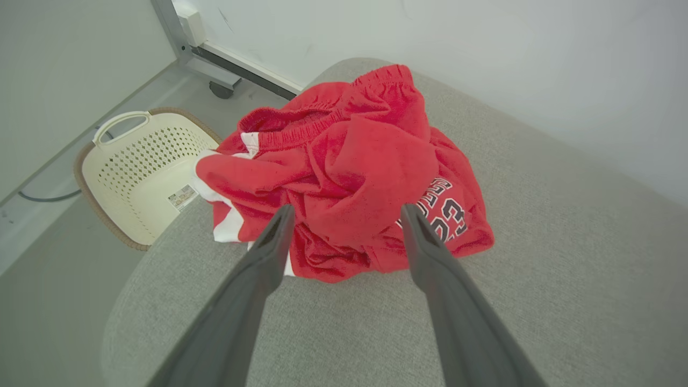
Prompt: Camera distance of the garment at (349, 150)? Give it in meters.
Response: Seen from the camera, the garment at (349, 150) lies at a depth of 0.160 metres.

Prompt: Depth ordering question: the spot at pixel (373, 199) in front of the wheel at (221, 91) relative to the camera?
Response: yep

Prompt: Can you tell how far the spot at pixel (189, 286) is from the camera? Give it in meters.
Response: The spot at pixel (189, 286) appears at a camera distance of 0.233 metres.

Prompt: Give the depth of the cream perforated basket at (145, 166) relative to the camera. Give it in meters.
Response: The cream perforated basket at (145, 166) is at a depth of 0.605 metres.

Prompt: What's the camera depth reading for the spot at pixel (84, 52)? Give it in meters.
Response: The spot at pixel (84, 52) sits 0.503 metres from the camera.

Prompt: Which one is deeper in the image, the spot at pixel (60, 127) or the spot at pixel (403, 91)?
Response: Comparing the spot at pixel (403, 91) with the spot at pixel (60, 127), the object at greater depth is the spot at pixel (60, 127).

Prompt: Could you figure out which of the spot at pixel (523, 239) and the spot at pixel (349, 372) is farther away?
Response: Of the pair the spot at pixel (523, 239) and the spot at pixel (349, 372), the one farther out is the spot at pixel (523, 239).

